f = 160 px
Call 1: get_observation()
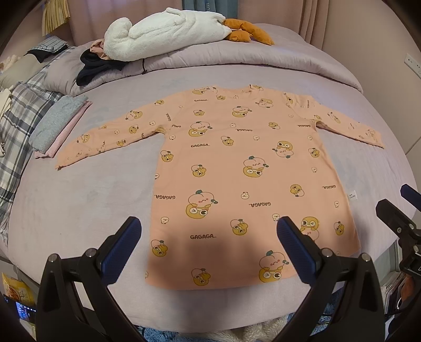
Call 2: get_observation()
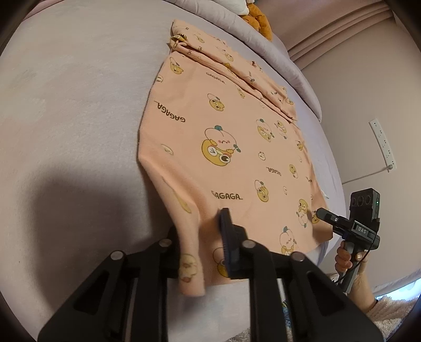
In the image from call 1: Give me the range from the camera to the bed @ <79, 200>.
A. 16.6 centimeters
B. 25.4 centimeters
B. 25.4 centimeters
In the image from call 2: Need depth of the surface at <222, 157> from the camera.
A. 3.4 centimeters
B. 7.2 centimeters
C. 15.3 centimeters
C. 15.3 centimeters
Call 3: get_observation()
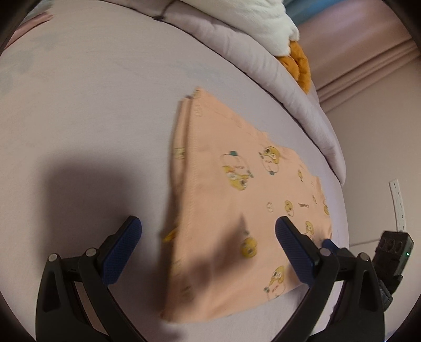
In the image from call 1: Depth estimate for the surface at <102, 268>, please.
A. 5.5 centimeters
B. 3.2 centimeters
A. 5.5 centimeters
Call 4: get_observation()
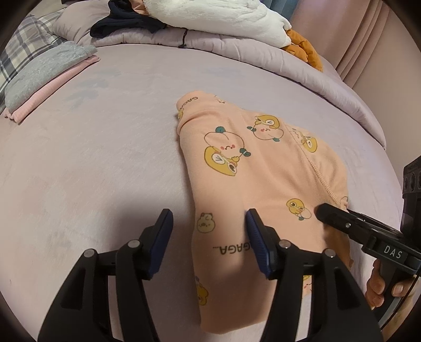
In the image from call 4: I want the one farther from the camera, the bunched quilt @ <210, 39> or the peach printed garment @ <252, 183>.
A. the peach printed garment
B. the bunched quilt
B. the bunched quilt
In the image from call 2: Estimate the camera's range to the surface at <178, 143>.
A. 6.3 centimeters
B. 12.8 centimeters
B. 12.8 centimeters
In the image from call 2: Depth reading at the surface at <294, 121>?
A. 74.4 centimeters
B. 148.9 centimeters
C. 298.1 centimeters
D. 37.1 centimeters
D. 37.1 centimeters
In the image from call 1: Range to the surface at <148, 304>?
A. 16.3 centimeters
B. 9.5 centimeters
A. 16.3 centimeters
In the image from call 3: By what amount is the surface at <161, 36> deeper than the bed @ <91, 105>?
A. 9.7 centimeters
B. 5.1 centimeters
A. 9.7 centimeters
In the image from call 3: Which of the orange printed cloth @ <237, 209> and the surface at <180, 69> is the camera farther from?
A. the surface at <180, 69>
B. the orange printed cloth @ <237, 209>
A. the surface at <180, 69>
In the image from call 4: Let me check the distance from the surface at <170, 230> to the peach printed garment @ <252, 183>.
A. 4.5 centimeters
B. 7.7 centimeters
B. 7.7 centimeters
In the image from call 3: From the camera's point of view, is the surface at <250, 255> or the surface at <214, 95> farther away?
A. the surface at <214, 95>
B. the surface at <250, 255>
A. the surface at <214, 95>
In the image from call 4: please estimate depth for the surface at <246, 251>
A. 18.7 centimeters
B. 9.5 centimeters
B. 9.5 centimeters
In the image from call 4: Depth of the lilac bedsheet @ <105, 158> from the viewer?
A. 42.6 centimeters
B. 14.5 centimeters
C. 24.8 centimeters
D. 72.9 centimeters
B. 14.5 centimeters
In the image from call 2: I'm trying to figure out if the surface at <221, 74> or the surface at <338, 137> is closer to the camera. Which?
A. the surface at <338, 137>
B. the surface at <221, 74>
B. the surface at <221, 74>
